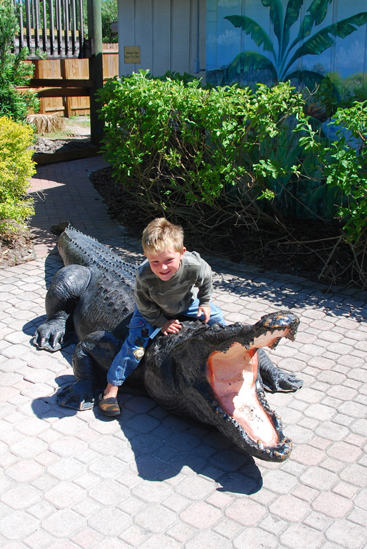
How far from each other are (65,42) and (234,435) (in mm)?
12888

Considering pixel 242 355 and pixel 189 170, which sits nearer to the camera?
pixel 242 355

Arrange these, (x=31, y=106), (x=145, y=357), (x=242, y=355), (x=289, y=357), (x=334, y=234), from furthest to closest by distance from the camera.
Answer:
(x=31, y=106) → (x=334, y=234) → (x=289, y=357) → (x=145, y=357) → (x=242, y=355)

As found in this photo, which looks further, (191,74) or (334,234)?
(191,74)

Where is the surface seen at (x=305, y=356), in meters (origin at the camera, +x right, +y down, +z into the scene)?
(0.99, 0.67, 4.86)

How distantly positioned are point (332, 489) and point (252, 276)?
3526 millimetres

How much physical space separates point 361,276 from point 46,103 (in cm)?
1336

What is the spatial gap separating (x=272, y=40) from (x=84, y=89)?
7.60 m

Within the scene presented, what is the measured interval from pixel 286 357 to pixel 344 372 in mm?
475

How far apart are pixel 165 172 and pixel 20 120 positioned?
5647mm

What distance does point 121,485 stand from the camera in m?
3.38

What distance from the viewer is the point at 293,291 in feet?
20.4

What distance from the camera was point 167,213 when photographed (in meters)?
7.91

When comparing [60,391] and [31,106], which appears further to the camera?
[31,106]

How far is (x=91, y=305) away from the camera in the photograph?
4.82m

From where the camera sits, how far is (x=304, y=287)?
249 inches

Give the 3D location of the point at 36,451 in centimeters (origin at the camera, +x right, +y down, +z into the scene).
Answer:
(-91, 110, 366)

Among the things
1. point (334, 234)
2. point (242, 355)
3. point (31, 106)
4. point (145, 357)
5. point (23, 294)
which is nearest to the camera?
point (242, 355)

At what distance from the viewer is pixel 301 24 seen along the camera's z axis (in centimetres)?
756

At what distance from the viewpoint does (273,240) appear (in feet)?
23.8

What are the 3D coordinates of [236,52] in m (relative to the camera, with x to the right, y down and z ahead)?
(0.73, -3.02, 8.23)

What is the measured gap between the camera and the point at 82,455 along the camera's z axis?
143 inches

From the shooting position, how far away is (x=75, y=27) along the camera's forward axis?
14.2m
